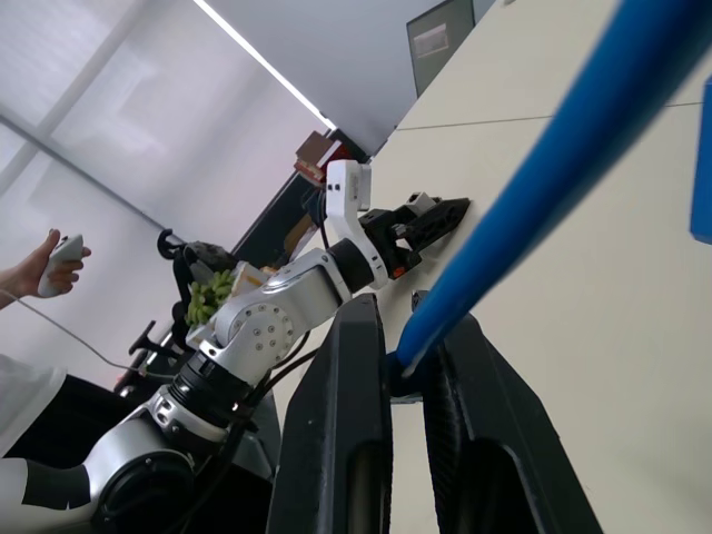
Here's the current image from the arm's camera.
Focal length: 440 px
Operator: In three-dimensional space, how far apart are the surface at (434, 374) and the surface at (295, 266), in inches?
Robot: ~13.2in
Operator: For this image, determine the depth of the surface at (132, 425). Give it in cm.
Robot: ~33.8cm
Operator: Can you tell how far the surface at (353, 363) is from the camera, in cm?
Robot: ~6.9cm
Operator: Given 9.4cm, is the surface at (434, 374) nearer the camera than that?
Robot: Yes
